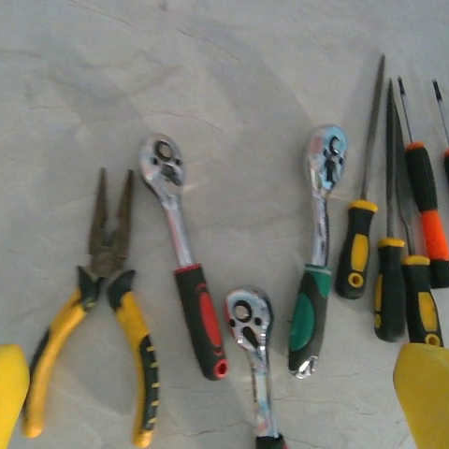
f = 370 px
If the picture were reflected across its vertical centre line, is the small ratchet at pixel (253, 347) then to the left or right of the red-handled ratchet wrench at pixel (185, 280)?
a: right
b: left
b
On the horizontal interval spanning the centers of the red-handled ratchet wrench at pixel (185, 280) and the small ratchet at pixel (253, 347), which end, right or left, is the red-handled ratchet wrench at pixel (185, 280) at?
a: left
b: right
a
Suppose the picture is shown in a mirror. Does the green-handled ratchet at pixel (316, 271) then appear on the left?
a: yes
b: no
a
